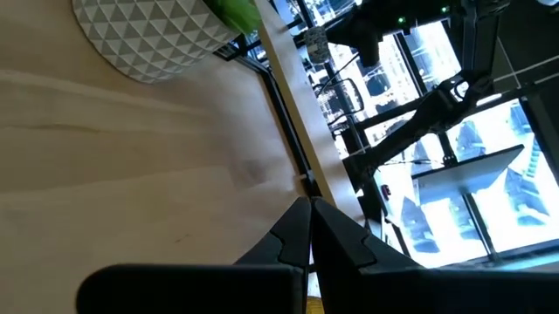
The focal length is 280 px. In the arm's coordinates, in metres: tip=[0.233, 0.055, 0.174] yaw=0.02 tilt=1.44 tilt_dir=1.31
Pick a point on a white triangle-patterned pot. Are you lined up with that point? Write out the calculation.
White triangle-patterned pot: at (152, 35)
Spot straight below the gripper: (8, 309)
Offset right in the picture: about -0.073 m, ignoring height (the point only appears right of the landing spot because of the viewpoint)
Offset up in the picture: about 0.216 m
Picture right, in the arm's axes = (cos(yaw), sin(yaw)) = (cos(0.02), sin(0.02)) = (1.000, 0.020)
Picture up, in the arm's axes = (-sin(yaw), cos(yaw)) = (-0.020, 1.000)
Move = offset right * picture right + offset up * picture up = -0.073 * (1.000, 0.020) + 0.216 * (-0.020, 1.000) = (-0.077, 0.215) m
Goal = tip + move = (0.233, 0.055) + (-0.077, 0.215) = (0.156, 0.270) m
Distance to move = sqrt((-0.077)^2 + 0.215^2) = 0.228 m
Lined up (within 0.02 m)? 0.228 >= 0.02, so no
